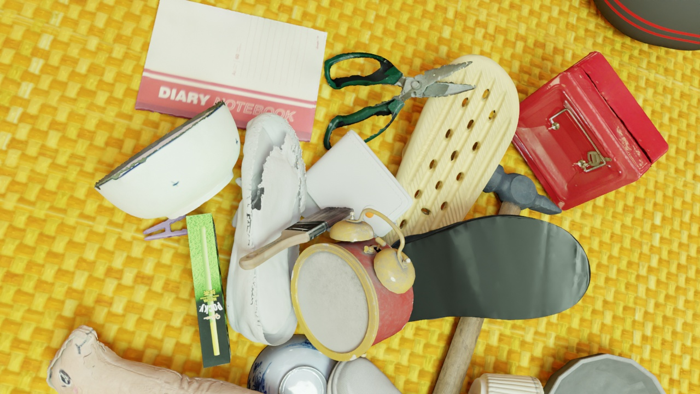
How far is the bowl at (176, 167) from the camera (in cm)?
52.2
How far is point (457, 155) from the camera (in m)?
0.580
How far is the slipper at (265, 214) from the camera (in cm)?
54.7
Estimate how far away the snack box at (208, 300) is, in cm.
52.8
